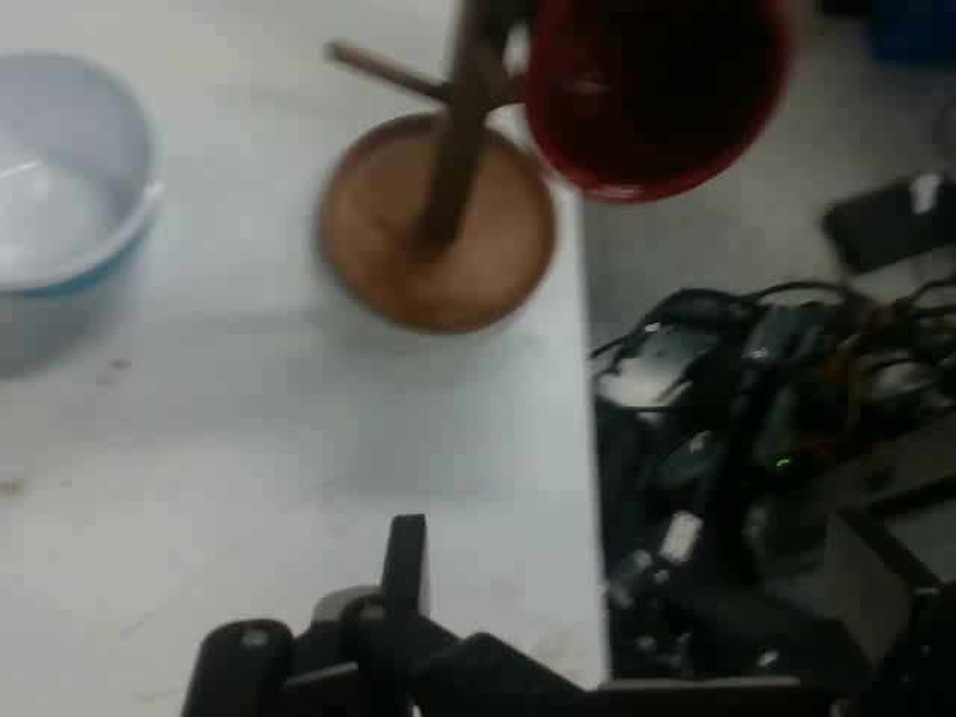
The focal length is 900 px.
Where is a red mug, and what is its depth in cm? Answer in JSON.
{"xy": [649, 93], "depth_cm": 38.6}
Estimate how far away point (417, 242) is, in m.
0.573
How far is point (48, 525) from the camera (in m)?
0.491
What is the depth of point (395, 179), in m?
0.586
